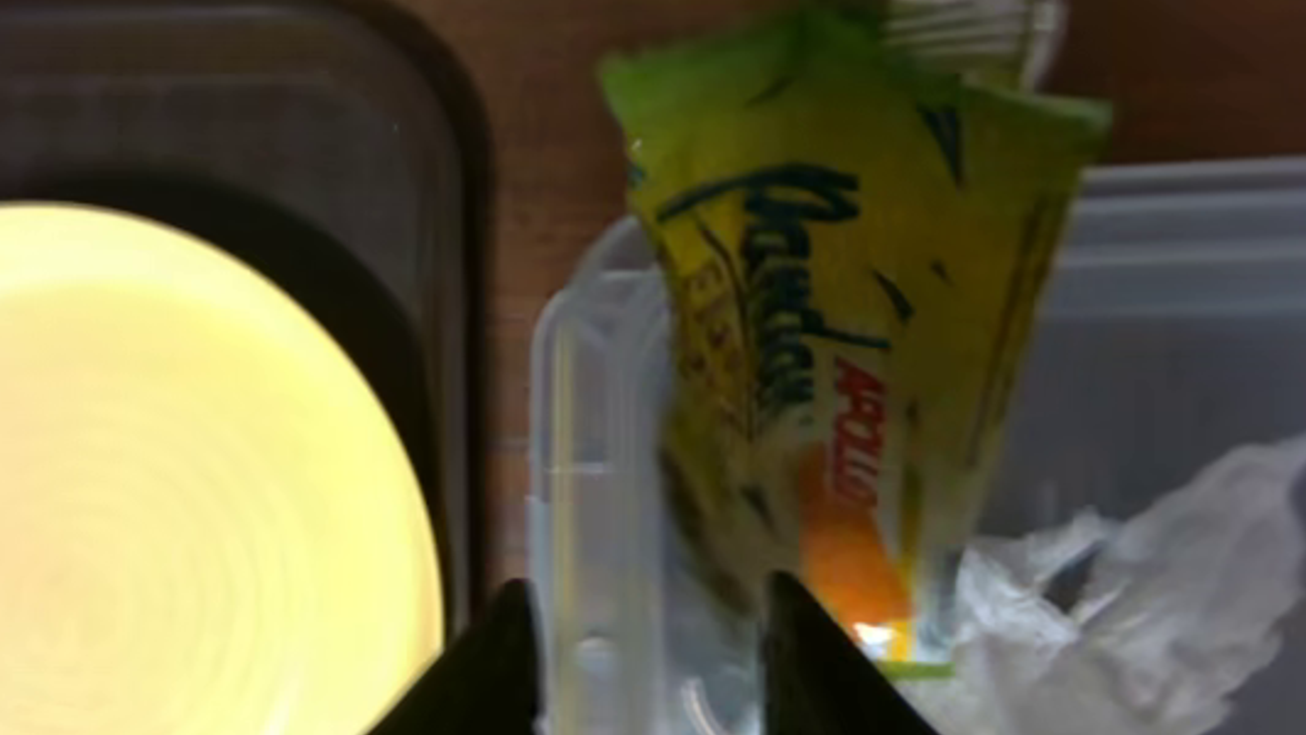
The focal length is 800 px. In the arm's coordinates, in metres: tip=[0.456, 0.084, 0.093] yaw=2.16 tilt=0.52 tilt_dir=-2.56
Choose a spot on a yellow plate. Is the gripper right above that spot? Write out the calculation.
Yellow plate: at (148, 576)
Where the gripper would land: (634, 536)
Offset right in the picture: about -0.117 m
Offset up in the picture: about -0.012 m
Picture right, in the arm's axes = (cos(yaw), sin(yaw)) = (cos(2.16), sin(2.16)) = (-0.556, 0.831)
Picture up, in the arm's axes = (-sin(yaw), cos(yaw)) = (-0.831, -0.556)
Move = offset right * picture right + offset up * picture up = -0.117 * (-0.556, 0.831) + (-0.012) * (-0.831, -0.556) = (0.075, -0.091) m
New position = tip + move = (0.456, 0.084) + (0.075, -0.091) = (0.531, -0.007) m
Length of the move = sqrt(0.075^2 + (-0.091)^2) = 0.118 m
Lined up (within 0.02 m)? 0.118 >= 0.02, so no
